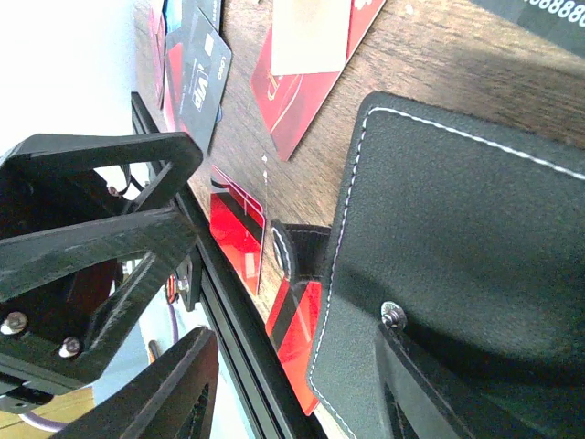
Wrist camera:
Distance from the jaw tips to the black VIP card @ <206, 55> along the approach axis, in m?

0.183 m.

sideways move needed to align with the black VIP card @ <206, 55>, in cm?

5.9 cm left.

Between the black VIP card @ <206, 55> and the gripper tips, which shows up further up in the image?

The black VIP card @ <206, 55>.

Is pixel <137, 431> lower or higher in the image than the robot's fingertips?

Lower.

